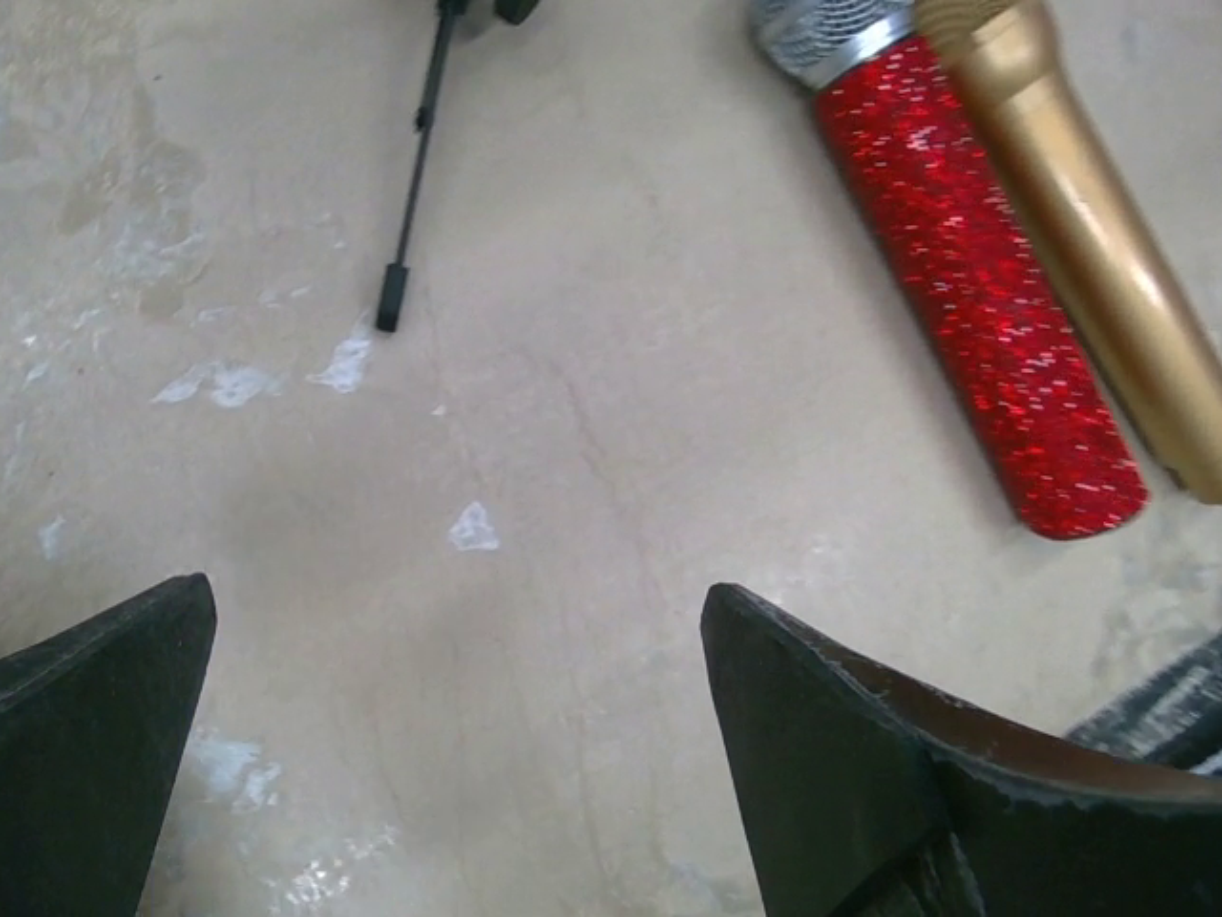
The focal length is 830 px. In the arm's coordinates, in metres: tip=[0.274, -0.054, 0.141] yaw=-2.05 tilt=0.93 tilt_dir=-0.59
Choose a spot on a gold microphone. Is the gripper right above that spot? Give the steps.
Gold microphone: at (995, 39)
Spot straight below the gripper: (415, 565)
Error right in the image ≈ 0.190 m
Error up in the image ≈ 0.180 m
Image right, in the arm's axes = (cos(yaw), sin(yaw)) = (cos(-2.05), sin(-2.05)) = (-0.461, -0.887)
Image up, in the arm's axes = (-sin(yaw), cos(yaw)) = (0.887, -0.461)
Move = error right × image right + error up × image up = 0.190 × (-0.461, -0.887) + 0.180 × (0.887, -0.461) = (0.072, -0.252) m
Goal = tip + move = (0.274, -0.054) + (0.072, -0.252) = (0.346, -0.306) m
Distance to move = √(0.072² + (-0.252)²) = 0.262 m
Lined up (within 0.02 m)? 0.262 ≥ 0.02, so no
